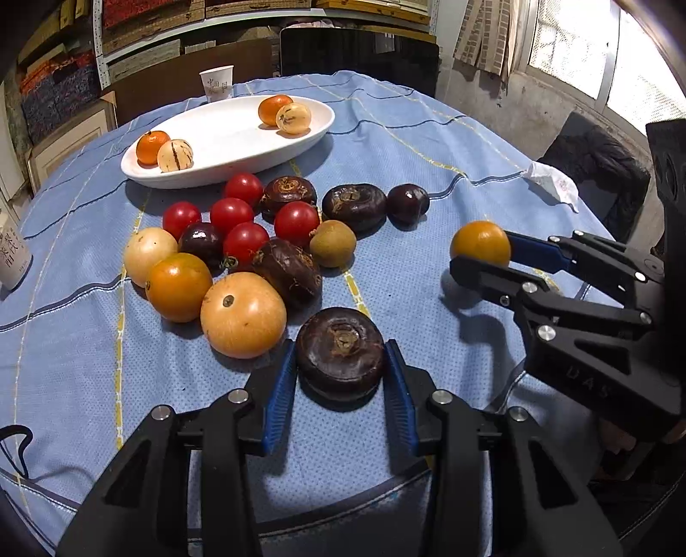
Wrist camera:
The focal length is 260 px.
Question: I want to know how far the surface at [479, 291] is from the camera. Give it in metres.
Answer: 0.11 m

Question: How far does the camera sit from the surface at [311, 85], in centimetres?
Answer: 51 cm

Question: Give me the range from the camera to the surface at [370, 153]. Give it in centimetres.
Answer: 26 cm

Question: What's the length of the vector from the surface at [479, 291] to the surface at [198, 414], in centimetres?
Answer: 13 cm

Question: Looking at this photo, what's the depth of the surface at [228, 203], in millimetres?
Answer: 164 mm

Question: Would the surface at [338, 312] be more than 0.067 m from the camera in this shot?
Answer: yes

